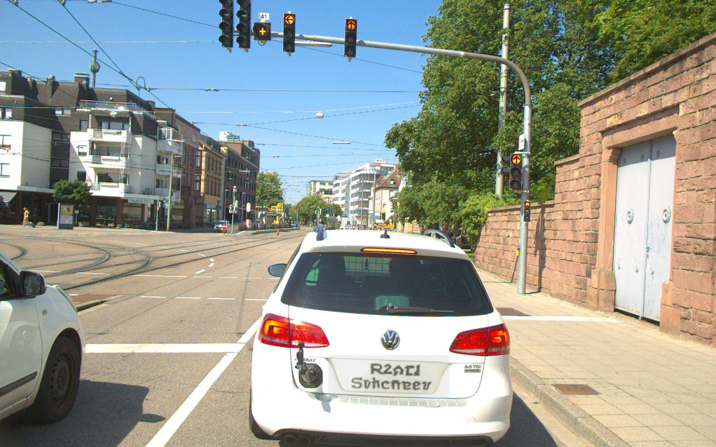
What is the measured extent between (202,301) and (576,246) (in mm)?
7488

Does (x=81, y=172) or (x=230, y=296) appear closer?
(x=230, y=296)

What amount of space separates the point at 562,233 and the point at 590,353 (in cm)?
695

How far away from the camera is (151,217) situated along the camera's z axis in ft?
247

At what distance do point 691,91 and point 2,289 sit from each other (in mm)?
8613

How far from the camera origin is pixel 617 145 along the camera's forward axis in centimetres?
1123

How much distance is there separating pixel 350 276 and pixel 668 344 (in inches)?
228

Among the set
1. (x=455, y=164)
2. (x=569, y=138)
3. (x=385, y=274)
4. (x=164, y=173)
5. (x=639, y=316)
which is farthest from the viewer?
(x=164, y=173)

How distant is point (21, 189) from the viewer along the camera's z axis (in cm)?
6241

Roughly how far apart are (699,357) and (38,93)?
76578mm

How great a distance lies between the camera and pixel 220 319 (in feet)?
30.9

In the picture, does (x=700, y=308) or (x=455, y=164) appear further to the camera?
(x=455, y=164)

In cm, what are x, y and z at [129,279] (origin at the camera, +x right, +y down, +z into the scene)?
(-568, 133, 1556)

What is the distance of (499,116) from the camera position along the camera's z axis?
2428cm

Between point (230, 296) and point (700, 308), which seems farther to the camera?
point (230, 296)

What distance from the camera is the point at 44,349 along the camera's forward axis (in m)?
4.31

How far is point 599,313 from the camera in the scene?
1112 centimetres

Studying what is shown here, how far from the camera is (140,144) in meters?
70.2

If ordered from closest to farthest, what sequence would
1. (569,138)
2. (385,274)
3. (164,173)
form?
1. (385,274)
2. (569,138)
3. (164,173)

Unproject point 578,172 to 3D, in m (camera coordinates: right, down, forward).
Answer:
(4.61, -1.02, 12.99)

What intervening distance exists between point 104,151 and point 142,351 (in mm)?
68644

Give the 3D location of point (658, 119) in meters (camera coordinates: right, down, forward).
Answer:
(4.70, -1.55, 9.71)

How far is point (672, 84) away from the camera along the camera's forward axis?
9.17 m
